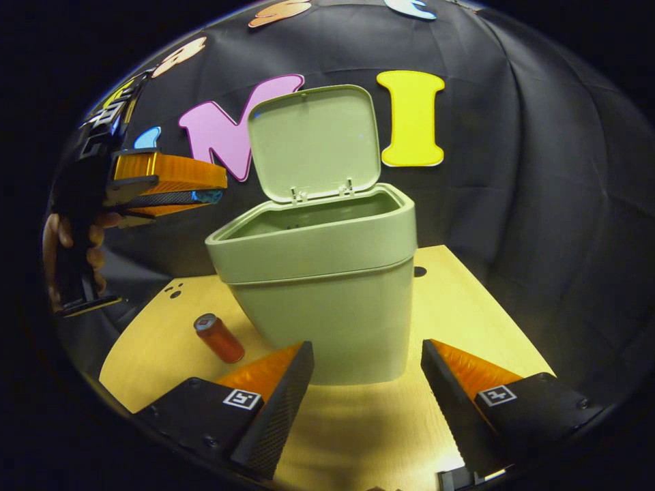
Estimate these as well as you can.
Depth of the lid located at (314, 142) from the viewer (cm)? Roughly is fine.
29 cm from the camera.
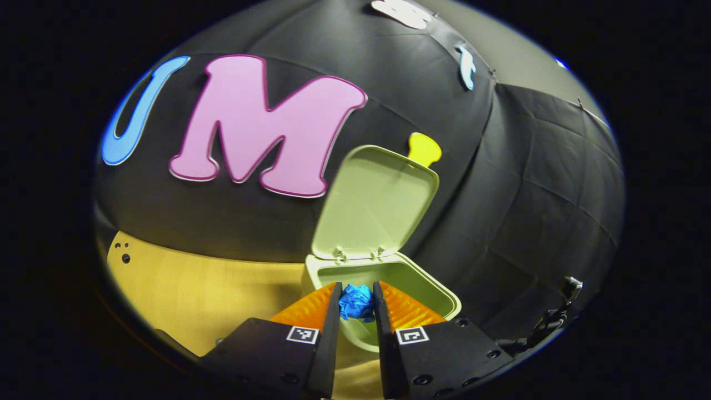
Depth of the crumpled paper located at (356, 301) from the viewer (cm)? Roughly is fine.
12 cm from the camera.
